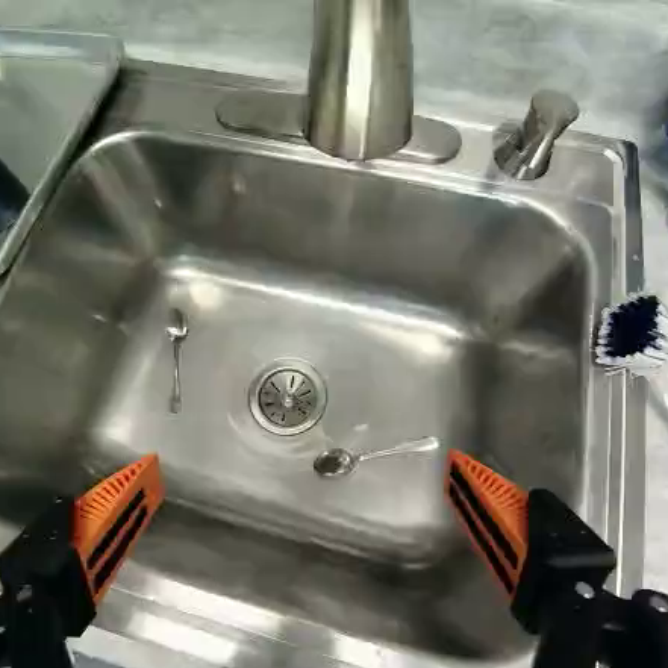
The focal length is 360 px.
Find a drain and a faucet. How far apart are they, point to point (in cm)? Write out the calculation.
Drain: at (288, 397), depth ~ 54.1 cm
Faucet: at (361, 74), depth ~ 14.9 cm
Difference in the image plane ~ 16.3 cm
Depth difference = 54.1 - 14.9 = 39.2 cm
Distance = sqrt(difference in the image plane**2 + depth difference**2) = sqrt(16.3**2 + 39.2**2) = 42.5 cm
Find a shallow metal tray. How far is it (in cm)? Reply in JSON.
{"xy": [52, 46], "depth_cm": 42.0}
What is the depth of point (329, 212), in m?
0.43
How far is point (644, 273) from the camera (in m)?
0.33
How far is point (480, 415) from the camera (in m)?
0.48
